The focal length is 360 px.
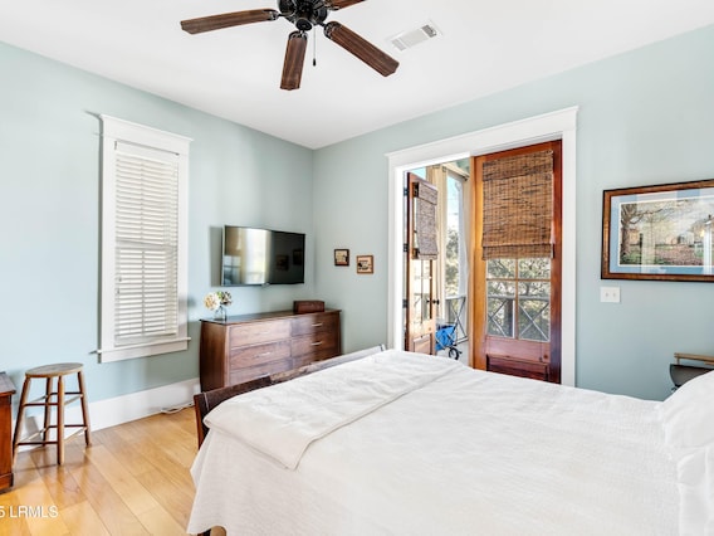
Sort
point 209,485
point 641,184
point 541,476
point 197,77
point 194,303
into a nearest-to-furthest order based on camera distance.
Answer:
point 541,476
point 209,485
point 641,184
point 197,77
point 194,303

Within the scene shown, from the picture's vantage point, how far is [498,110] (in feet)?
10.3

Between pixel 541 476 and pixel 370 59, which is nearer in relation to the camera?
pixel 541 476

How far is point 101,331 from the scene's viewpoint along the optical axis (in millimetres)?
2969

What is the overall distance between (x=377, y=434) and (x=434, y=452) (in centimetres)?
23

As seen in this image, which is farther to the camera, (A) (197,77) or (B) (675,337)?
(A) (197,77)

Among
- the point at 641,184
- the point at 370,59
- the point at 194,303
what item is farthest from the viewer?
the point at 194,303

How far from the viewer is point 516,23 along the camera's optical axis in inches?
88.6

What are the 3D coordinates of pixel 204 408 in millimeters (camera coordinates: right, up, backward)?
(-720, -662, -1690)

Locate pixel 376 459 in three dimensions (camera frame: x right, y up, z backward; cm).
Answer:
(7, -64, -119)

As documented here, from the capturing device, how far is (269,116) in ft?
12.2

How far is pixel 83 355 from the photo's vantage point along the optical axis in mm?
2902

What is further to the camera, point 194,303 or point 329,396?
point 194,303

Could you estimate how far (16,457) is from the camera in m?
2.49

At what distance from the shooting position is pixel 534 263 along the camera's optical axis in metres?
3.03

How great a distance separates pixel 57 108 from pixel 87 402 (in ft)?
7.46

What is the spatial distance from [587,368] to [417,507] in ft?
7.56

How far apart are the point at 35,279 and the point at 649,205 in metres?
4.44

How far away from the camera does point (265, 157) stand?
4.20 m

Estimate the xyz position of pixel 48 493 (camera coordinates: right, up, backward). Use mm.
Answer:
(-1818, -1331, -2123)

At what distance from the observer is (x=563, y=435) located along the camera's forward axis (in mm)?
1355

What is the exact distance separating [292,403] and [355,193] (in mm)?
3029

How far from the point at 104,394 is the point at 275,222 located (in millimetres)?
2350
